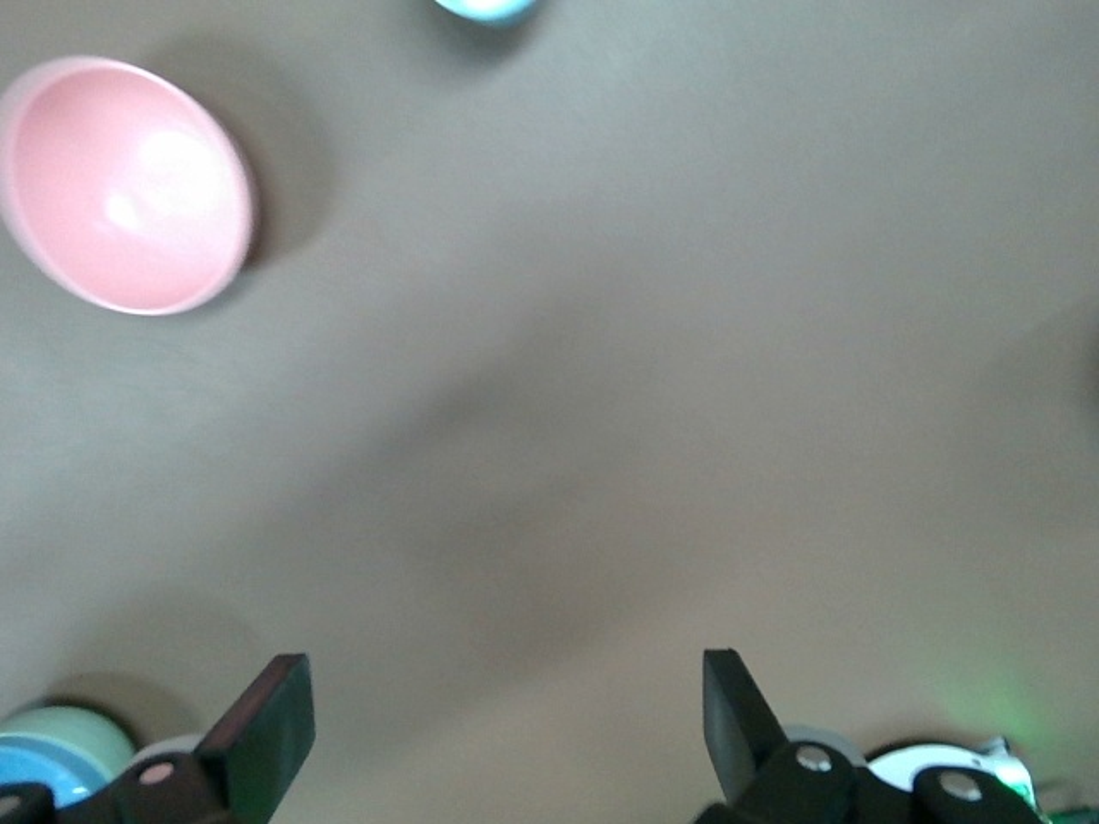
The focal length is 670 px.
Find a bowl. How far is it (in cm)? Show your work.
Position in the image: (127, 201)
Endpoints: (127, 64), (127, 311)
Size in pixels = 311 - 64 = 247 px
Real size ≈ 13.8 cm
Distance from the camera = focal length * real size / size in pixels = 670 * 13.8 / 247 = 37.4 cm
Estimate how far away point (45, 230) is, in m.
0.389
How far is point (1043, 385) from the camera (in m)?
0.455
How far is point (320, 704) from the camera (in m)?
0.564
